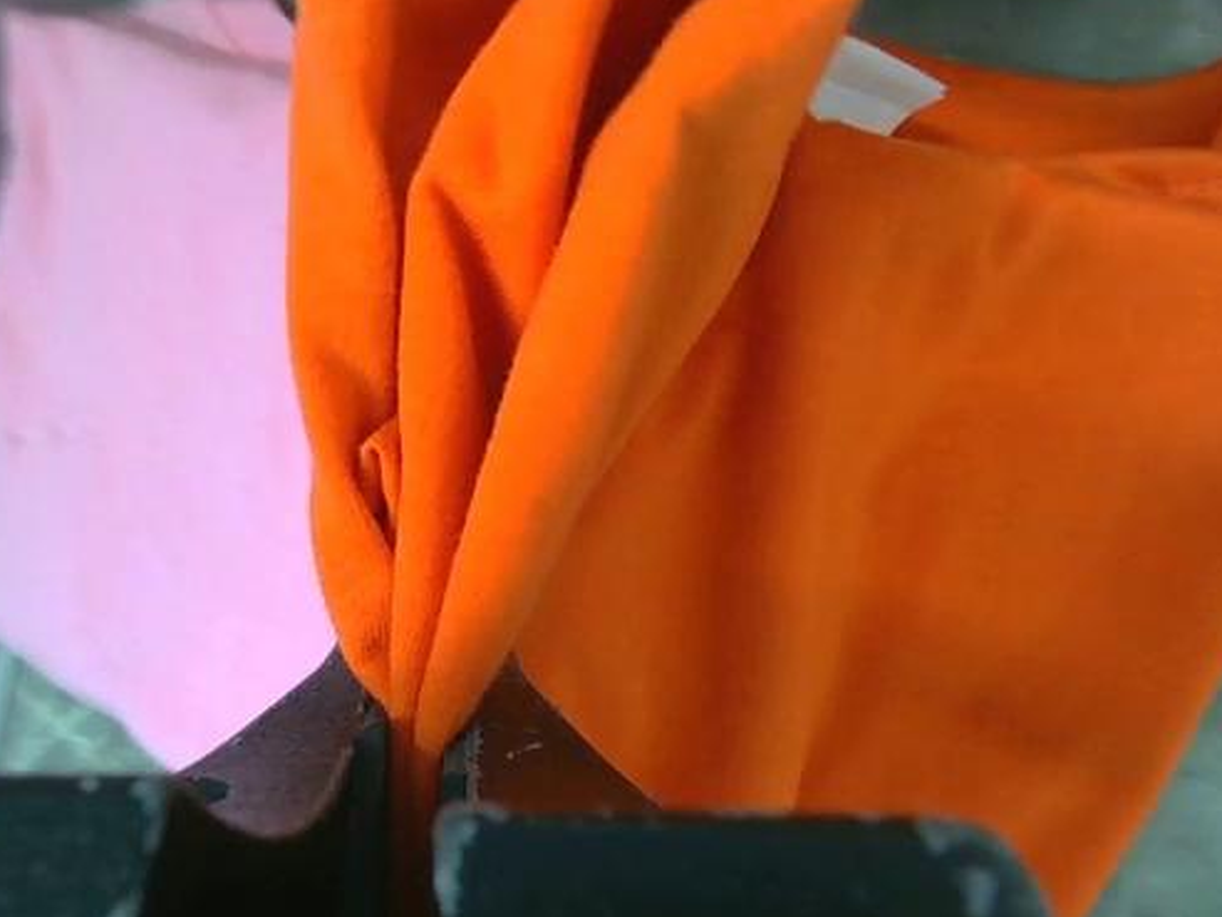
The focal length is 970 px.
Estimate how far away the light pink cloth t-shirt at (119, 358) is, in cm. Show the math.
Real size ≈ 22.3 cm
Edges: (97, 19), (145, 744)
Size in pixels = √((145 − 97)² + (744 − 19)²) = 727 px
Depth = focal length × real size / size in pixels = 970 × 22.3 / 727 = 29.8 cm
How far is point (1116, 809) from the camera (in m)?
0.199
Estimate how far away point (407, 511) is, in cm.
10.3
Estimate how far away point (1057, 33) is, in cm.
20.3
